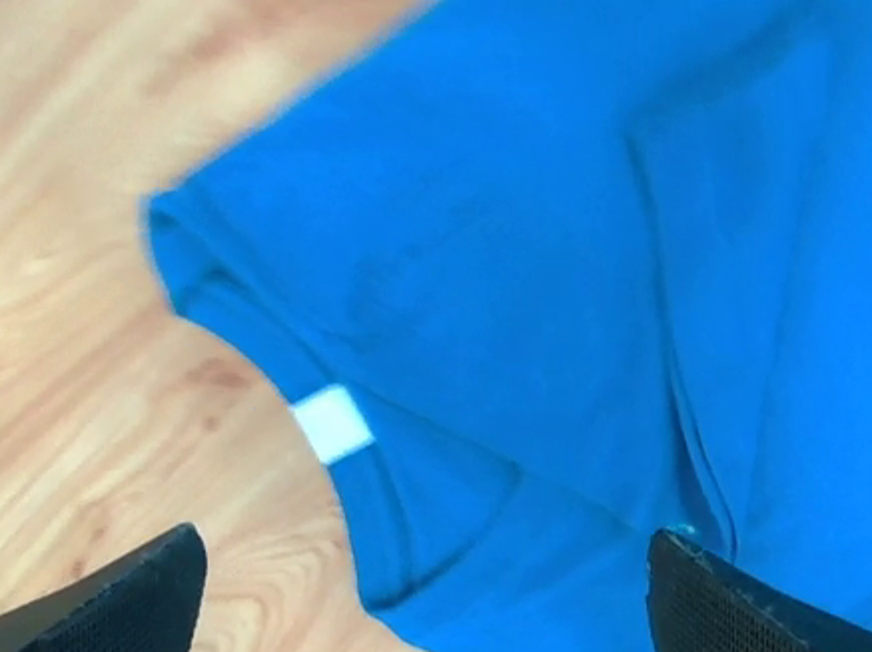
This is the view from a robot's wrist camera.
Operator: In this image, is the blue cloth at pixel (647, 248) less than 10 cm from the tips of the fingers? Return a boolean.
Robot: False
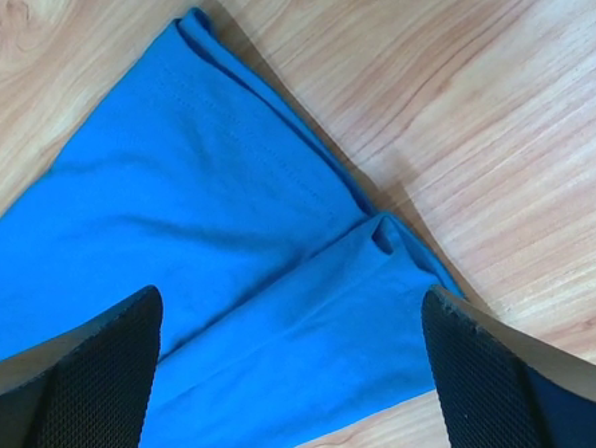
Operator: In this image, is the blue cloth at pixel (193, 189) less than 20 cm from the tips of the fingers? Return a boolean.
Robot: True
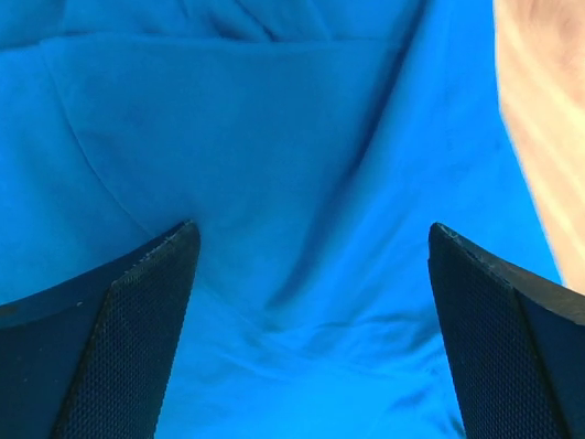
Operator: In this image, is the blue t-shirt at pixel (271, 77) less than 2.8 cm from the tips of the fingers? Return a boolean.
Robot: False
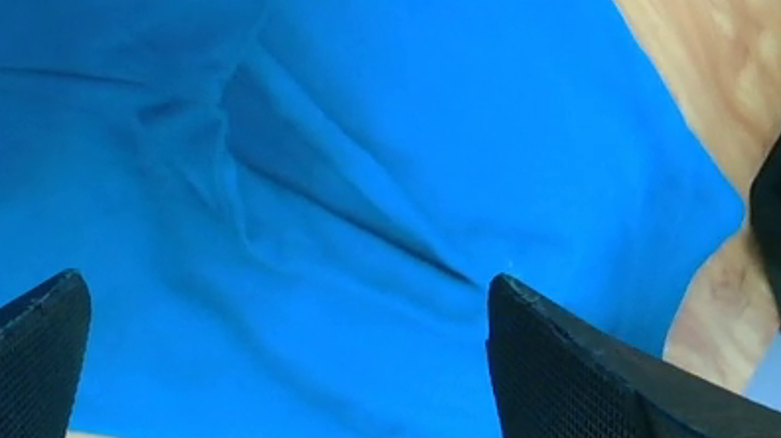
Operator: In this image, is the blue cloth at pixel (204, 12) less than 5 cm from the tips of the fingers? Return a boolean.
Robot: False
